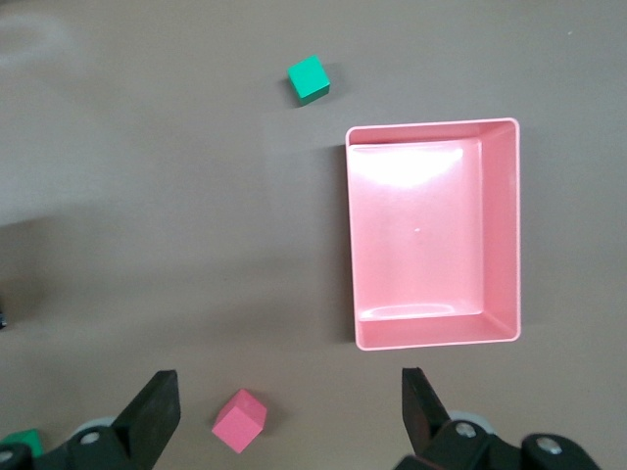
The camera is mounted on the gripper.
What's the distance to point (188, 134) from the camera position, in cm? Round it. Just the number.
Answer: 62
At what distance from the camera does point (517, 427) appear, in cm? Round it. Just the number.
Answer: 68
Is it the case that point (147, 244) is closer to the camera than point (414, 125)? (Y/N)
Answer: N
